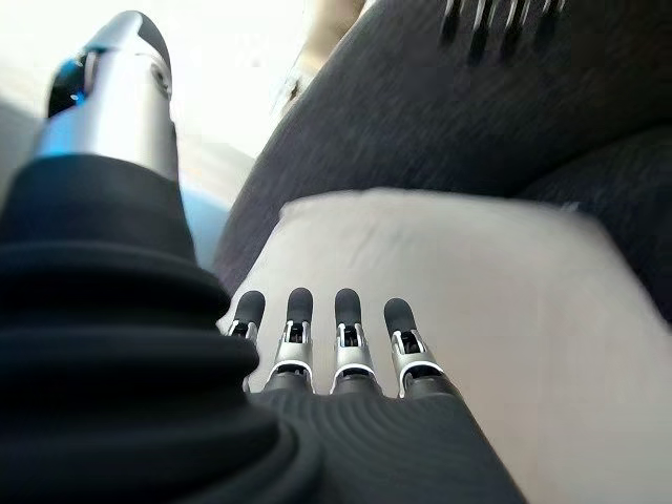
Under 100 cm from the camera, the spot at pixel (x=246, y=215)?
Yes.
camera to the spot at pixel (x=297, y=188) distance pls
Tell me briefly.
Looks like 49.5 cm.
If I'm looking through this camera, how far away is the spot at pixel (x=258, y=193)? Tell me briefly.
About 50.7 cm from the camera.
